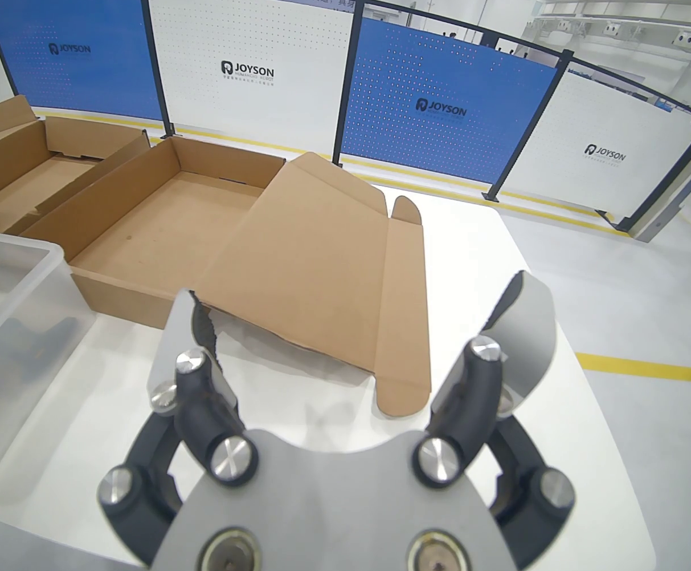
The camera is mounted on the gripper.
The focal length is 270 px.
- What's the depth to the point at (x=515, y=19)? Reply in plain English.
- The estimated depth of the point at (x=515, y=19) from the camera is 1.93 m.
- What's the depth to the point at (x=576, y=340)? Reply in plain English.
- The estimated depth of the point at (x=576, y=340) from the camera is 1.42 m.
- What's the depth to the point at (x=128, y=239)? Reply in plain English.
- The estimated depth of the point at (x=128, y=239) from the camera is 0.36 m.
